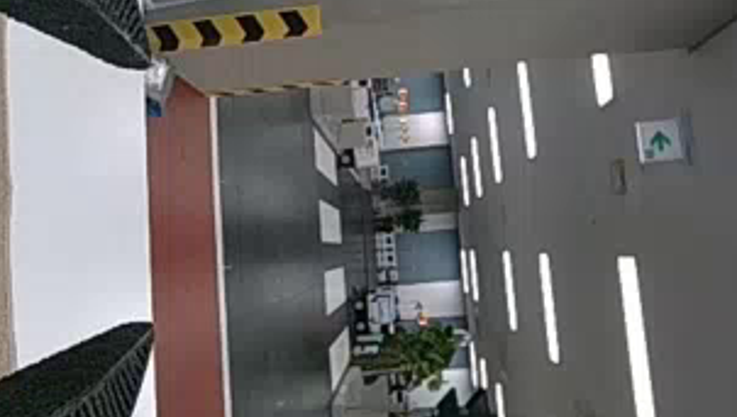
line length the surface at <577, 193> to the surface at <555, 386> = 2.74 metres
less depth (the surface at <630, 106> vs the surface at <577, 193>) = The surface at <630, 106>
the surface at <542, 279> / the surface at <630, 106> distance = 3.34 metres
the surface at <555, 386> depth estimate = 6.55 metres
direct distance the surface at <579, 413>–the surface at <645, 396> = 1.98 metres
